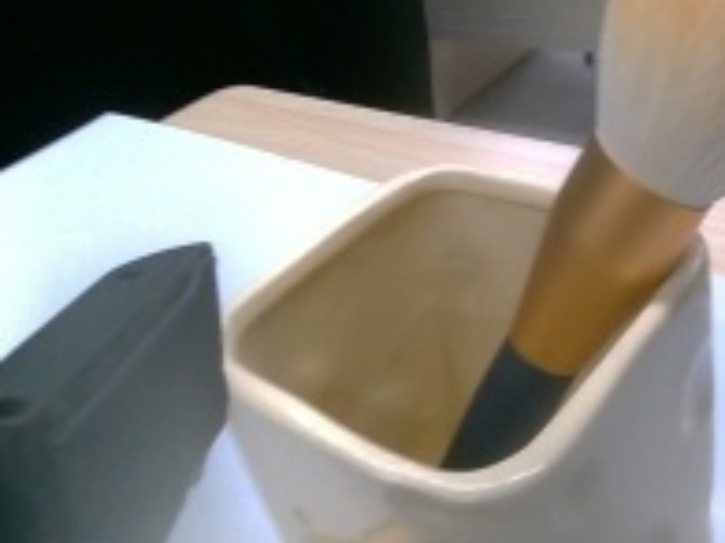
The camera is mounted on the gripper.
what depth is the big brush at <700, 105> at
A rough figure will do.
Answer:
114 millimeters
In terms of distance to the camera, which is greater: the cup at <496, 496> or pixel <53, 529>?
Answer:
The cup at <496, 496>
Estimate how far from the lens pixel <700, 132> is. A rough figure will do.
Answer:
117 millimeters
